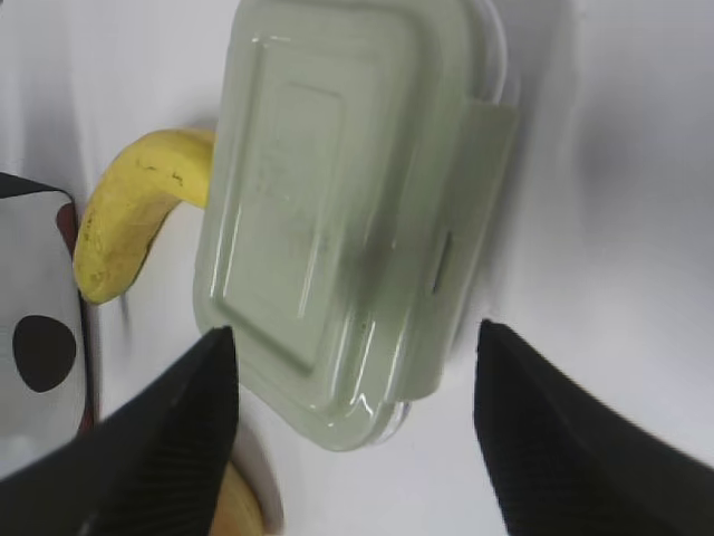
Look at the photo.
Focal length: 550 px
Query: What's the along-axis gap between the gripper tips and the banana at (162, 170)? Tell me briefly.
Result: The along-axis distance from the fingertips to the banana at (162, 170) works out to 0.156 m.
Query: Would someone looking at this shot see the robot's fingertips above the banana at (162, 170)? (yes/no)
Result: No.
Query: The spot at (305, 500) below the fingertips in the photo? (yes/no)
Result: Yes.
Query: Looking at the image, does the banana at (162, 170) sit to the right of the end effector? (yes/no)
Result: no
